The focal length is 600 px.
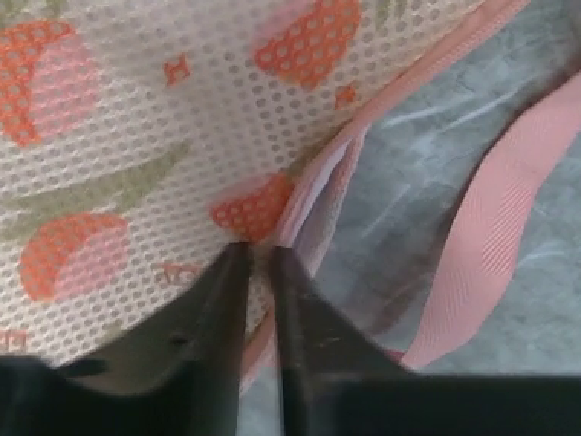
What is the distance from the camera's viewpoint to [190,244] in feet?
0.507

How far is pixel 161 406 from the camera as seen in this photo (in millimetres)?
61

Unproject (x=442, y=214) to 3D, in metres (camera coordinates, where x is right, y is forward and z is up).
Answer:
(0.043, 0.171, 0.001)

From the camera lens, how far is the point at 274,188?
0.151 m

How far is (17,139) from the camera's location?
0.136 metres

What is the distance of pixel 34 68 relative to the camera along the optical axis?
12.9cm

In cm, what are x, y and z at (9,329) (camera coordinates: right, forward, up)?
(-7.3, 15.6, -2.9)

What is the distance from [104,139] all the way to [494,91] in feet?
0.322

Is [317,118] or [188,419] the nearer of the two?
[188,419]

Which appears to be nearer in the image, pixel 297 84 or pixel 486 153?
pixel 297 84

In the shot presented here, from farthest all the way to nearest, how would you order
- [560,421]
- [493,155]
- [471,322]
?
[471,322]
[493,155]
[560,421]

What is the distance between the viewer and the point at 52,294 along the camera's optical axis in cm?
15.4

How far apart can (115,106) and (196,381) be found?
7.8cm

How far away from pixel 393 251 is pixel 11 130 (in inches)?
4.19

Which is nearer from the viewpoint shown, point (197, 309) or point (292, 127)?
point (197, 309)

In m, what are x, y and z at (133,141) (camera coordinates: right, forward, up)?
(-0.037, 0.140, 0.018)

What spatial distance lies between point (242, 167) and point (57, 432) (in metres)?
0.108

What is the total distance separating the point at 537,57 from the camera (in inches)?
5.87

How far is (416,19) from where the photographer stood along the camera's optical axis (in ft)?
0.441

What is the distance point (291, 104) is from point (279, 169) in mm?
17

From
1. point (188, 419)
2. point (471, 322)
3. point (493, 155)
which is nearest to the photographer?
point (188, 419)

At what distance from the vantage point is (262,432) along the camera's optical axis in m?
0.209

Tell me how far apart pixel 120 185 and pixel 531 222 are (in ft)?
0.382
